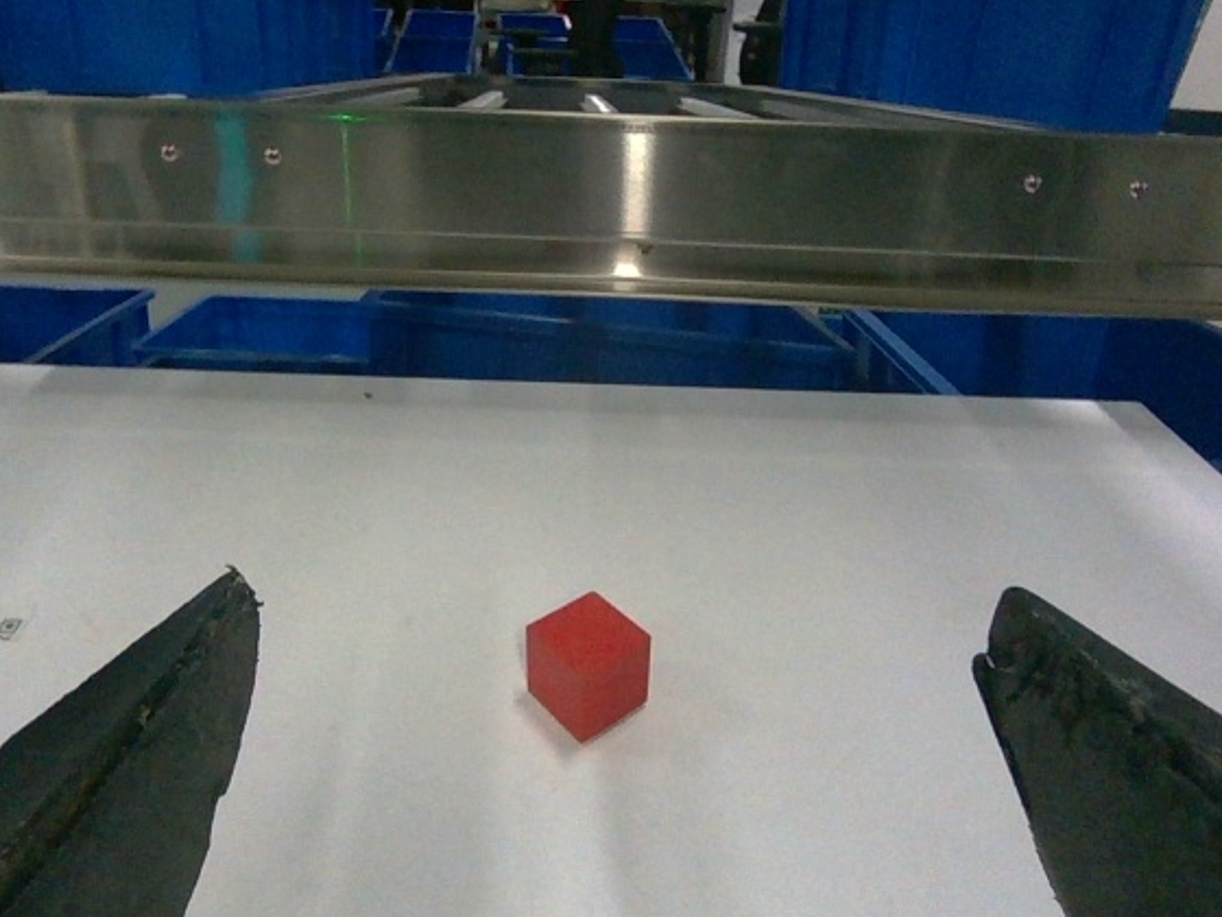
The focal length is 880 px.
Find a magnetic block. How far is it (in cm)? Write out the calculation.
Location: (585, 667)
Edges: (541, 616), (635, 710)
Size in pixels = sqrt((635 - 541)^2 + (710 - 616)^2) = 133 px
Actual size: about 5.2 cm
Depth = focal length * actual size / size in pixels = 880 * 5.2 / 133 = 34.4 cm
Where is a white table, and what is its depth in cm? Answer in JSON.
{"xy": [810, 505], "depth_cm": 47.5}
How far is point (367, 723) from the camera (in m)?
0.339
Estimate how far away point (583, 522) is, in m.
0.451
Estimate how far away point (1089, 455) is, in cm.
53.4
